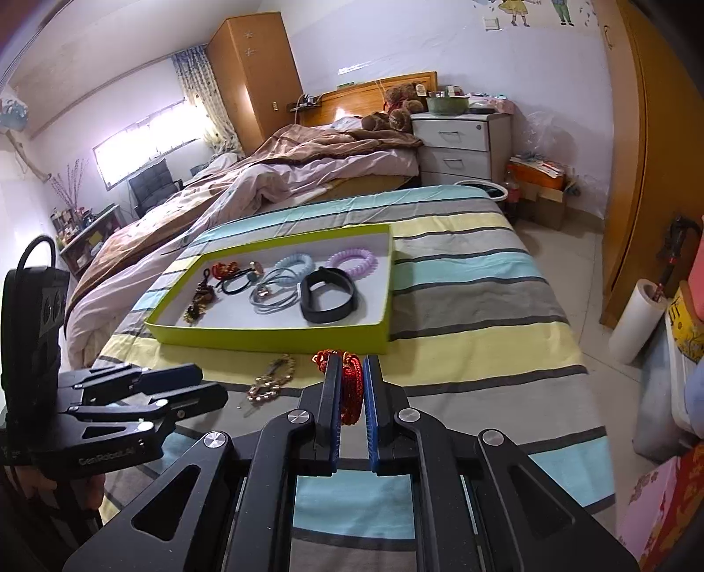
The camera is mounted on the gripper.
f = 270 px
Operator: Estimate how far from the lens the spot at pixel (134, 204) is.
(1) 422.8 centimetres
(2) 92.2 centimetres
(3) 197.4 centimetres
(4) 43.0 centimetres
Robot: (3) 197.4 centimetres
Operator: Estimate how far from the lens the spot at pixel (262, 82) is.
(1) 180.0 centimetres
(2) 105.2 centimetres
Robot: (1) 180.0 centimetres
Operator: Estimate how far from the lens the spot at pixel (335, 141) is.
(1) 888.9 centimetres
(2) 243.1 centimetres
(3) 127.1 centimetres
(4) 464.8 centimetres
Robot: (3) 127.1 centimetres
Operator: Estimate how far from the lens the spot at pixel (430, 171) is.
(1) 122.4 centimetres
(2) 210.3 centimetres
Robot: (1) 122.4 centimetres
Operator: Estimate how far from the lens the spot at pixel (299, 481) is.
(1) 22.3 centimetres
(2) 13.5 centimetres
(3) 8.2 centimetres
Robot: (2) 13.5 centimetres
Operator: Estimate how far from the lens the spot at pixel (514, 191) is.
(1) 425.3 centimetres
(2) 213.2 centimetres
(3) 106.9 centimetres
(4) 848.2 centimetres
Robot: (3) 106.9 centimetres
